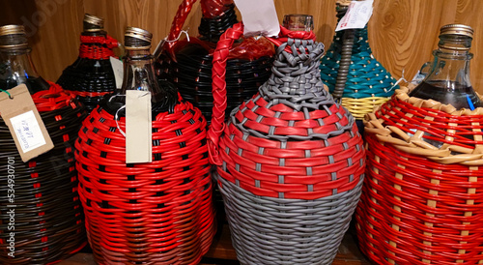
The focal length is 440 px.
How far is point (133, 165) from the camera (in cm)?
54.6
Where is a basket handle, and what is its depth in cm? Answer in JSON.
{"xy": [221, 80], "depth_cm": 55.9}
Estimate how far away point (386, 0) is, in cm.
80.0
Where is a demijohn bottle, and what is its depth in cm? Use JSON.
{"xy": [91, 65], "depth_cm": 75.5}
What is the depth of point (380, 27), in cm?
82.1
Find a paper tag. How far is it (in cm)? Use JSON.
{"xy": [138, 127], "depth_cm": 54.5}
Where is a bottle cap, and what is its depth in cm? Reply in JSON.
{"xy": [457, 30], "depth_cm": 54.7}
